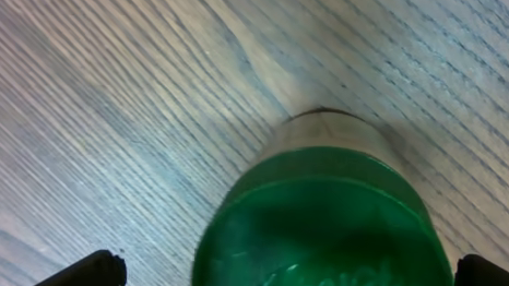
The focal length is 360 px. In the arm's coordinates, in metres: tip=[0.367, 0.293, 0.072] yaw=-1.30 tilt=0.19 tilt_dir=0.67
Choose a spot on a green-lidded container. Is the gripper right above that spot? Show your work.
Green-lidded container: at (321, 247)
Where the gripper would land: (295, 271)
Gap right in the picture ~ 0.007 m
Gap up in the picture ~ 0.016 m
Picture right, in the arm's axes = (cos(yaw), sin(yaw)) = (cos(-1.30), sin(-1.30)) = (0.267, -0.964)
Picture up, in the arm's axes = (-sin(yaw), cos(yaw)) = (0.964, 0.267)
Move = gap right * picture right + gap up * picture up = 0.007 * (0.267, -0.964) + 0.016 * (0.964, 0.267) = (0.017, -0.002) m
New position = tip + move = (0.367, 0.293) + (0.017, -0.002) = (0.384, 0.291) m
Length of the move = sqrt(0.017**2 + (-0.002)**2) = 0.017 m
Lined up (within 0.02 m)? 0.017 < 0.02, so yes
